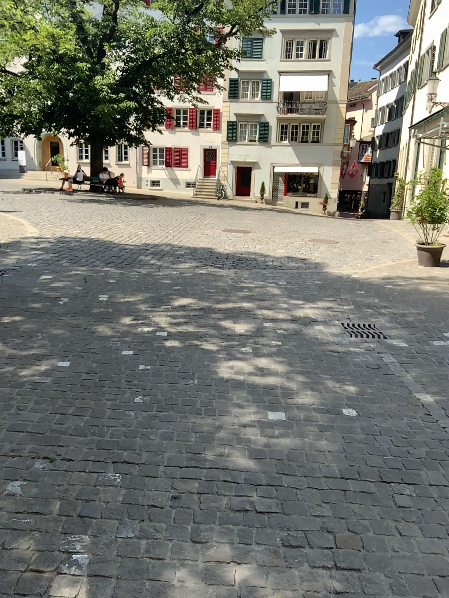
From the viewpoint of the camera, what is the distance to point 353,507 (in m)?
2.22

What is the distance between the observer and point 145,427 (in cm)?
281

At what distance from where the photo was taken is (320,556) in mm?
1910

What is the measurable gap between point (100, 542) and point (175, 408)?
1203 millimetres

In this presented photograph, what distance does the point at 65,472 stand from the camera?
2.35 m

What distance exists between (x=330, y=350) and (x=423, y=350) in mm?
858

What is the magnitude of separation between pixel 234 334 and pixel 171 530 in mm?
2769

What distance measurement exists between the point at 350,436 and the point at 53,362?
7.09 feet

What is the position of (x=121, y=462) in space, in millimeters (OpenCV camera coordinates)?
(-510, 812, 2451)

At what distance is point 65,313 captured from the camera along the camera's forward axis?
4887mm

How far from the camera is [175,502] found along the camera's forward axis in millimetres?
2180

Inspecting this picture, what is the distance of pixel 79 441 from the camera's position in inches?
103

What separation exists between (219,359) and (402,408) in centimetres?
143

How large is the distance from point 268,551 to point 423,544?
0.64 m

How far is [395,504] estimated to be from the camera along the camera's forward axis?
2.26 meters

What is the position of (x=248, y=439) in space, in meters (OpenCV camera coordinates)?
(0.12, 0.79, 2.76)

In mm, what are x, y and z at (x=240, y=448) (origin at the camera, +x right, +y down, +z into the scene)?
(82, 807, 2660)

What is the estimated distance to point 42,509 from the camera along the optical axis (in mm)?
2076
